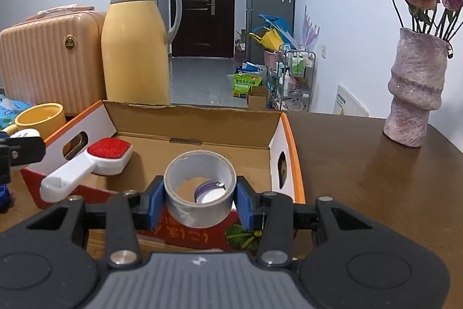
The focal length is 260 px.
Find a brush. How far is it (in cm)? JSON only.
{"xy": [95, 158], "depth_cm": 28.9}
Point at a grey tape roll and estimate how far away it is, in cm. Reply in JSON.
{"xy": [199, 212], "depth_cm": 12.1}
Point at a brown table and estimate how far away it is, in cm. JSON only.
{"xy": [372, 183], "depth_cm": 33.3}
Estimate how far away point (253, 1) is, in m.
2.65
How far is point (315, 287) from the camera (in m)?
0.04
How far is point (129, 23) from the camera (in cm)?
44.6
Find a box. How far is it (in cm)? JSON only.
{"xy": [192, 110], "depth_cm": 43.1}
